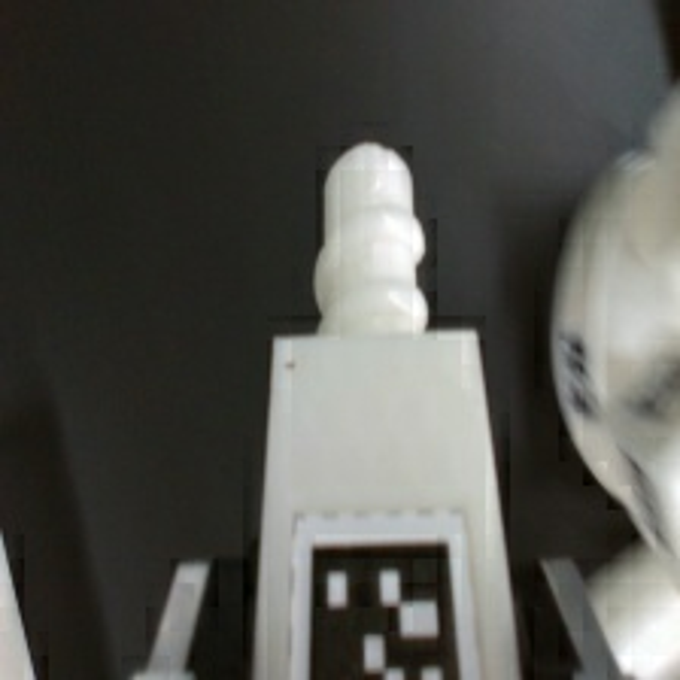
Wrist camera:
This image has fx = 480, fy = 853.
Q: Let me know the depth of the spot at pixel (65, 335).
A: About 215mm from the camera.
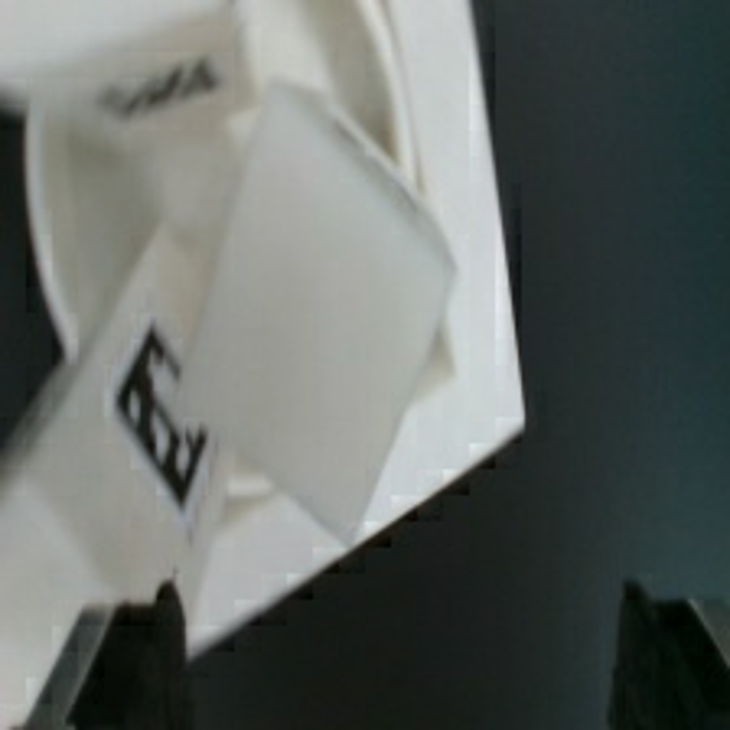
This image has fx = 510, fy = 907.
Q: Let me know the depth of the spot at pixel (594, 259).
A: About 199mm from the camera.
